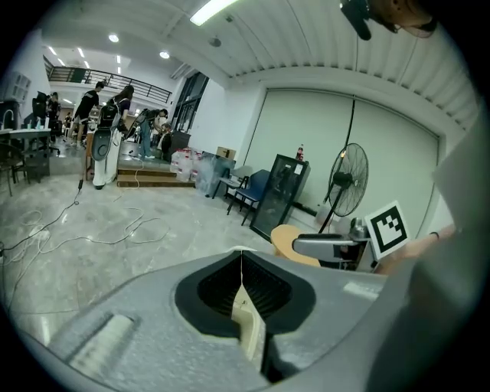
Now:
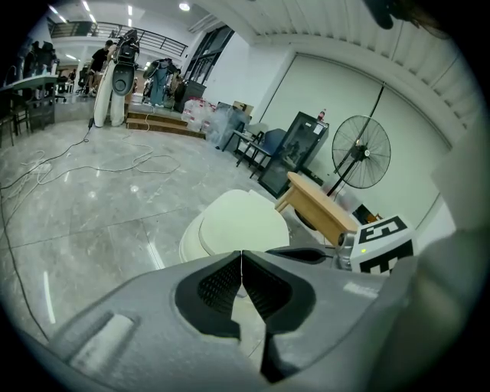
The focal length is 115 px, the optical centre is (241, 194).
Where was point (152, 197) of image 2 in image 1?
[146, 270]
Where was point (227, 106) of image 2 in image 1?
[210, 155]
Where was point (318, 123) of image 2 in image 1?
[297, 163]
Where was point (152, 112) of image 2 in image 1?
[141, 167]
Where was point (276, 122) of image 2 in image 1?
[258, 164]
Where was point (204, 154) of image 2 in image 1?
[194, 207]
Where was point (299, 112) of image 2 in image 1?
[278, 155]
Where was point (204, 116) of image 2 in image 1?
[191, 166]
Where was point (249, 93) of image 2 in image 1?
[230, 138]
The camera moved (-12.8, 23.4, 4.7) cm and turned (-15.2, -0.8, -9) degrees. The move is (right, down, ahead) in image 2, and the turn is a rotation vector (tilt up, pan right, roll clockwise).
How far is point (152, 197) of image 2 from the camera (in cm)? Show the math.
Match in image 1: (146, 270)
Lens distortion: too large to triangulate
Depth by eye ≈ 63.0 cm
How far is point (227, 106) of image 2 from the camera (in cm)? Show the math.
Match in image 1: (210, 155)
Lens distortion: too large to triangulate
Depth by eye ≈ 172.9 cm
